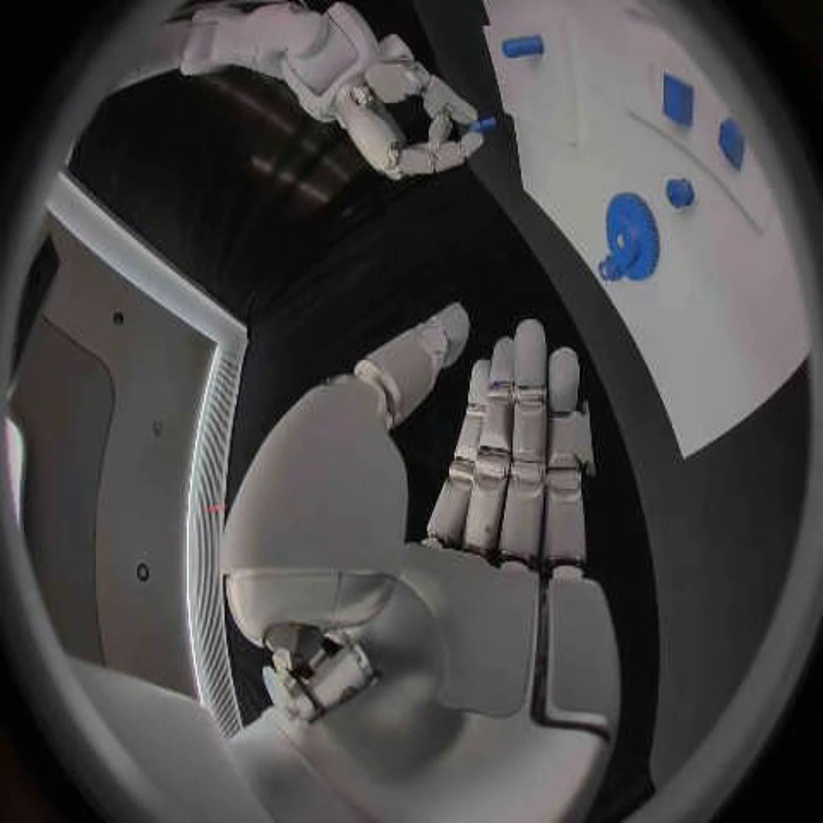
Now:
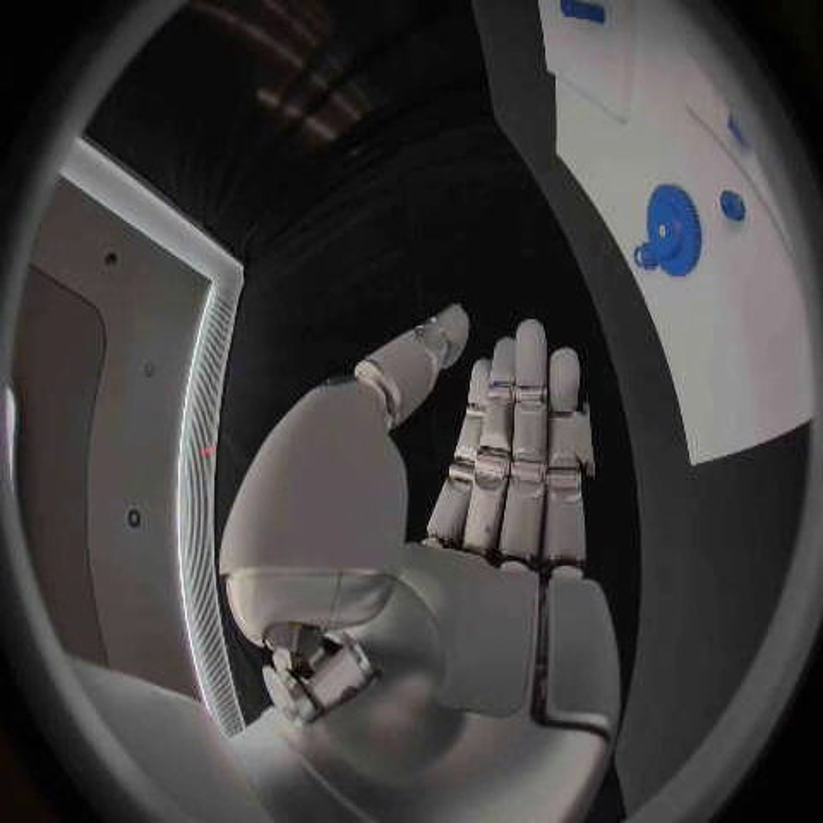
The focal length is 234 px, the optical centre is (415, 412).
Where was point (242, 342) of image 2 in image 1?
[248, 401]
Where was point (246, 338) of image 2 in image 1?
[251, 398]
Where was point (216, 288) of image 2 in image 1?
[221, 350]
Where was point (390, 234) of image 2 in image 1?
[383, 288]
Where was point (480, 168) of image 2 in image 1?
[463, 214]
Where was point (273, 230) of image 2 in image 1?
[273, 293]
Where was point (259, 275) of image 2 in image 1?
[262, 337]
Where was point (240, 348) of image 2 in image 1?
[246, 408]
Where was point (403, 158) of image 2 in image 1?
[391, 214]
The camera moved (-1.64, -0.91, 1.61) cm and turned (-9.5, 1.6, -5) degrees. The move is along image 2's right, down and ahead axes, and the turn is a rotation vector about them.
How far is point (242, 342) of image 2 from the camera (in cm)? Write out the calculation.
In image 1: (248, 401)
Lens distortion: too large to triangulate
Estimated depth: about 118.1 cm
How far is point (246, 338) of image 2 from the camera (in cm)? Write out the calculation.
In image 1: (251, 398)
Lens distortion: too large to triangulate
Estimated depth: about 117.0 cm
